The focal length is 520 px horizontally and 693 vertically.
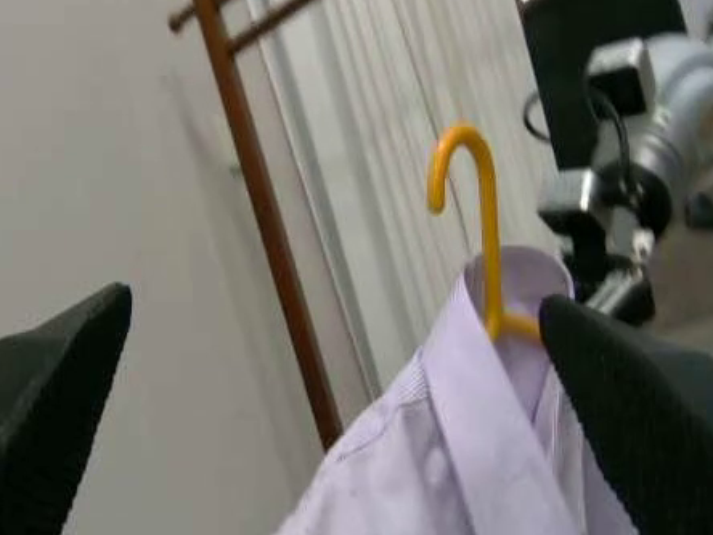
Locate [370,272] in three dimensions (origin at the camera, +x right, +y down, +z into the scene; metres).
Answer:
(0.028, 0.010, 1.232)

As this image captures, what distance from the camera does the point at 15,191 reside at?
1.756 feet

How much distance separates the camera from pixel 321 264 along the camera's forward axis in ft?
4.273

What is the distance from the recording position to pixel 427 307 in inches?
47.77

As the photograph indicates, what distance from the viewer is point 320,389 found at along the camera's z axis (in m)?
0.919

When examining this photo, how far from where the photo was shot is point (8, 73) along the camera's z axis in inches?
22.22

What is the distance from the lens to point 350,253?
1.242 m

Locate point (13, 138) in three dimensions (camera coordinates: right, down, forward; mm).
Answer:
(-389, -111, 549)

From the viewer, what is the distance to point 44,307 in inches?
21.20

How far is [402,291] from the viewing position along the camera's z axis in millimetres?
1222

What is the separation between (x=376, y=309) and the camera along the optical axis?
1.229 meters
